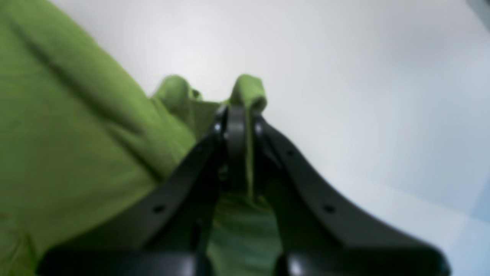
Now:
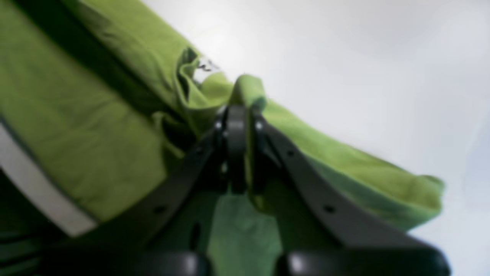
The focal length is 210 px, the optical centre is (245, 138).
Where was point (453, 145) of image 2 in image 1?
out of view
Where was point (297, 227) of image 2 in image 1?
on the gripper
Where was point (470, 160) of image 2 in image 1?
out of view
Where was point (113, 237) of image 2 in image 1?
on the gripper
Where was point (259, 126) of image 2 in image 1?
on the gripper
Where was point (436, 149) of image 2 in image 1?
out of view
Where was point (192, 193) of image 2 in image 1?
on the gripper
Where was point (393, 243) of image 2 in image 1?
on the gripper
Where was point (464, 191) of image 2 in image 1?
out of view
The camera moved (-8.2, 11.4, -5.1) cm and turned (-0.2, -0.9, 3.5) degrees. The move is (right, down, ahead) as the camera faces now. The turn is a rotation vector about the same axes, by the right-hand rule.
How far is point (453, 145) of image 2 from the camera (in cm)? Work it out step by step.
Same point in image 1: out of view, so can't triangulate
Depth ~ 24.1 cm
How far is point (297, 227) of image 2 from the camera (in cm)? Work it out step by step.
Same point in image 1: it moves with the camera, so can't triangulate
Depth ~ 6.8 cm
